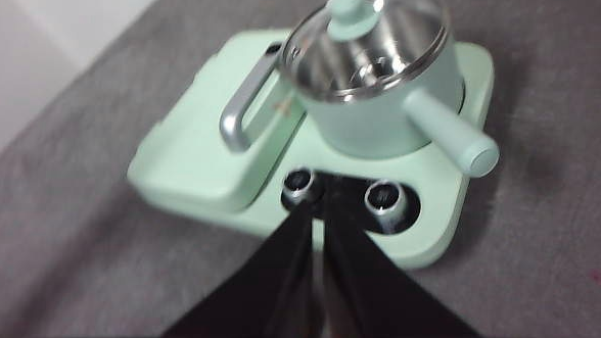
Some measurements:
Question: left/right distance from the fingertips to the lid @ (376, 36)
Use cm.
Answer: right: 5.6 cm

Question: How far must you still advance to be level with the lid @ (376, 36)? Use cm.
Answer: about 31.8 cm

